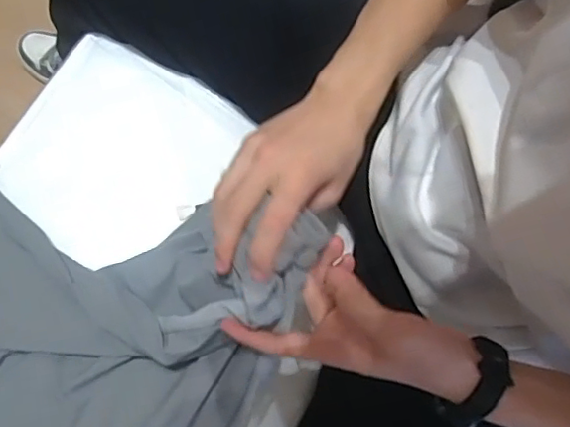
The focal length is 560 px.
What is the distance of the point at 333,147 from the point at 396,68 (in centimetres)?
8.7

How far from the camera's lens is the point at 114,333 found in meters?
0.509

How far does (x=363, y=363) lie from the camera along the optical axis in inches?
15.61

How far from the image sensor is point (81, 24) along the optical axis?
0.600 metres

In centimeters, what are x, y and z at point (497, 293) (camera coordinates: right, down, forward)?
(15.7, 6.0, 49.6)

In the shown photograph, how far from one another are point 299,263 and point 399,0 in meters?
0.224

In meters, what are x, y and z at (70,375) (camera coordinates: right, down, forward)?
(-0.209, 0.157, 0.518)

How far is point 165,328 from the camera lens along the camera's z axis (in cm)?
49.1

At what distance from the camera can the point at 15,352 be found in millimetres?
503

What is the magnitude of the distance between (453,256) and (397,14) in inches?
7.82

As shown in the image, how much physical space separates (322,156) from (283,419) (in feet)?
0.918

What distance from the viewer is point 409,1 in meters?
0.459

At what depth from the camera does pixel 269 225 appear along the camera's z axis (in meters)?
0.383

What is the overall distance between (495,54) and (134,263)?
351 mm

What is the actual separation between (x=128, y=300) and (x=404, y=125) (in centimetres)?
29.1

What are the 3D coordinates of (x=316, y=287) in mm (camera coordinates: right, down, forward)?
(18, 52, 429)

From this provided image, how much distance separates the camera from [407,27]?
1.502 feet

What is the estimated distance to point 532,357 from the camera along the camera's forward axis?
0.493 meters
